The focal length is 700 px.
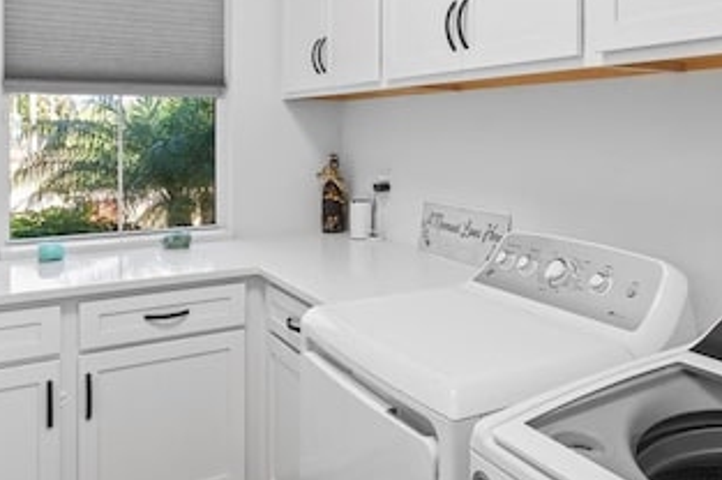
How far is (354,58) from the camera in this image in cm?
243

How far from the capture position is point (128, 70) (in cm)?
281

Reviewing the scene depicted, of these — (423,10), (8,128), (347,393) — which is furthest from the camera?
(8,128)

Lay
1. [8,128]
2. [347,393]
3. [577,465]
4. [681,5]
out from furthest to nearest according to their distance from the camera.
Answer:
[8,128] → [347,393] → [681,5] → [577,465]

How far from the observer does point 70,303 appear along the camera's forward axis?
227 centimetres

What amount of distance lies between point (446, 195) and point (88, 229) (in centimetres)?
148

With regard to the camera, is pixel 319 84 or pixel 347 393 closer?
pixel 347 393

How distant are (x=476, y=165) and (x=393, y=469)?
1245 millimetres

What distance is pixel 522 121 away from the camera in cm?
212

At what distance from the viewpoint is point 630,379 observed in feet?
4.04

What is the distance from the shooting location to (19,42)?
2635 millimetres

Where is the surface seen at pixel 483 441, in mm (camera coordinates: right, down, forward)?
(190, 302, 1108)

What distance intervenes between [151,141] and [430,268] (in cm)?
141

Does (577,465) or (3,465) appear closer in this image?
(577,465)

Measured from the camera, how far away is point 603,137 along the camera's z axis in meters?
1.84

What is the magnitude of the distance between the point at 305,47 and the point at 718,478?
2224mm

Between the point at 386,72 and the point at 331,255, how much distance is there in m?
0.74

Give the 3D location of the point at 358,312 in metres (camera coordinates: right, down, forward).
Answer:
(0.00, 0.16, 1.66)

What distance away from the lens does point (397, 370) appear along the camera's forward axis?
1.35 metres

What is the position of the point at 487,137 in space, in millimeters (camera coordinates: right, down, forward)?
(427, -348, 2279)

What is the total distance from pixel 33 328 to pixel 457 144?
57.7 inches

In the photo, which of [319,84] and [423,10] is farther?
[319,84]

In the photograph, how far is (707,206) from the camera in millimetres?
1568
